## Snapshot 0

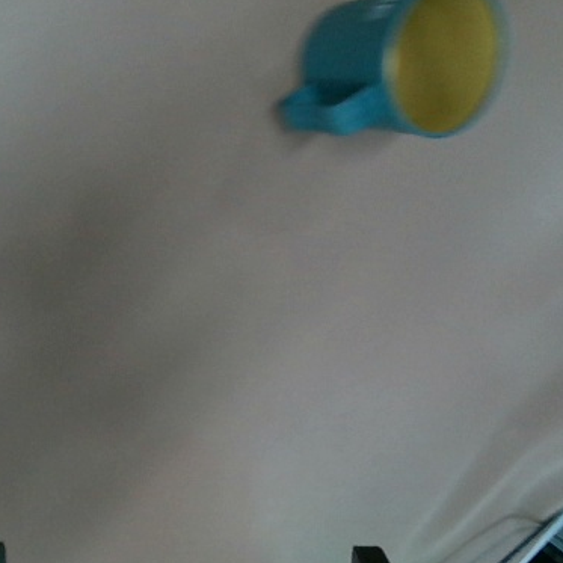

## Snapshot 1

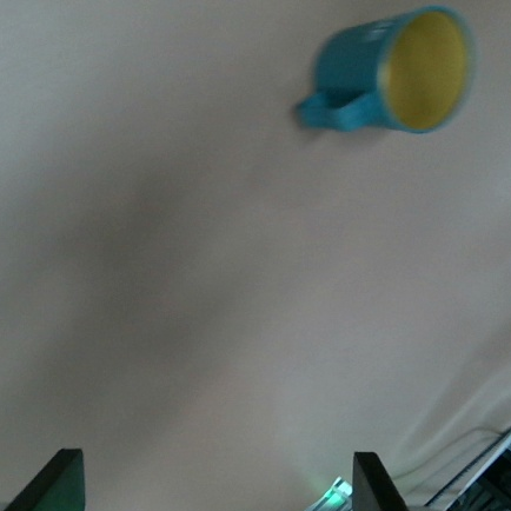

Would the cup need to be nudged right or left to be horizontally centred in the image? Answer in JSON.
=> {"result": "left"}
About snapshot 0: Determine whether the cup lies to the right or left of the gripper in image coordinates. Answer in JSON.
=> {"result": "right"}
